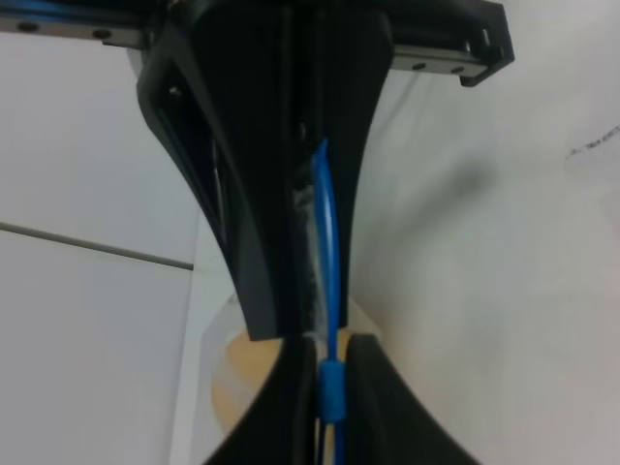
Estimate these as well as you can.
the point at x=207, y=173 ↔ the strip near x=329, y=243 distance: 49 millimetres.
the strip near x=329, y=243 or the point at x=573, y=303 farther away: The point at x=573, y=303.
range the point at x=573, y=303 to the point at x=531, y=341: 24 millimetres.
